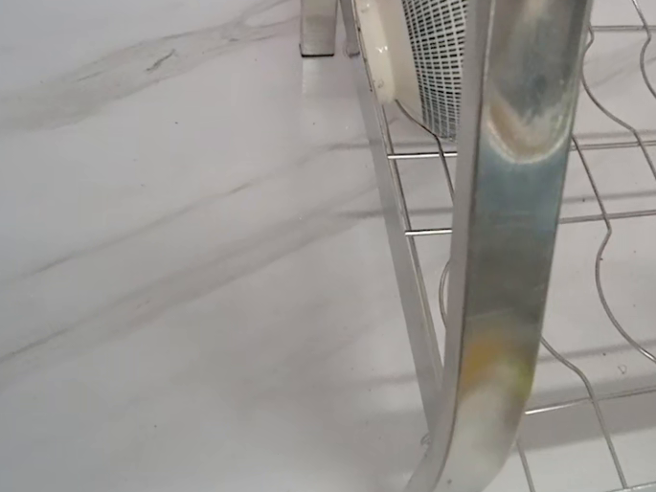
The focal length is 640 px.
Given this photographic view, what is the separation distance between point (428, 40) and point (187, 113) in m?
0.16

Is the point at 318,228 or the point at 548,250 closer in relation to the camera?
the point at 548,250

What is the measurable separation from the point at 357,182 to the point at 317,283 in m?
0.06

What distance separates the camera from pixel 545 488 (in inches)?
10.88

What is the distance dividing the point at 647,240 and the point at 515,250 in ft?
0.84

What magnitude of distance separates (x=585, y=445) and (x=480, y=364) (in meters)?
0.18

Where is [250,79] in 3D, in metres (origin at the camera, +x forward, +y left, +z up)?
(0.383, 0.041, 0.089)

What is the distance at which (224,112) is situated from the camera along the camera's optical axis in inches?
14.55

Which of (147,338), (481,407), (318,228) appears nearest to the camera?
(481,407)

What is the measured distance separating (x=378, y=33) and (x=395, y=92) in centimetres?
2.5

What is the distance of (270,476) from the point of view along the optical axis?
0.910 feet

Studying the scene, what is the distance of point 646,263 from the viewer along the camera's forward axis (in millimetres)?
331

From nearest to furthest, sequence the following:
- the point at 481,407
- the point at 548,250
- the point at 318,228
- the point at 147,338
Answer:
the point at 548,250 < the point at 481,407 < the point at 147,338 < the point at 318,228

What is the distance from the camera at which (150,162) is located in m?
0.35

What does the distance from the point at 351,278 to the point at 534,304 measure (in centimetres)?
19.5

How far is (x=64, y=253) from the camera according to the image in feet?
1.06

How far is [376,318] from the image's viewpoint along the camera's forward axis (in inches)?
12.30

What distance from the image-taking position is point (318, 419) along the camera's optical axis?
289 millimetres

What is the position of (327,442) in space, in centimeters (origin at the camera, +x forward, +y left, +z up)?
(28.5, -0.2, -7.9)

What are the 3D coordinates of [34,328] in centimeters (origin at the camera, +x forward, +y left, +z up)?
(30.5, 12.2, -3.3)

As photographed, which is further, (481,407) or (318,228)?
(318,228)

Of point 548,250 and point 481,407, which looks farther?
point 481,407

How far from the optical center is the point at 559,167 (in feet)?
0.38
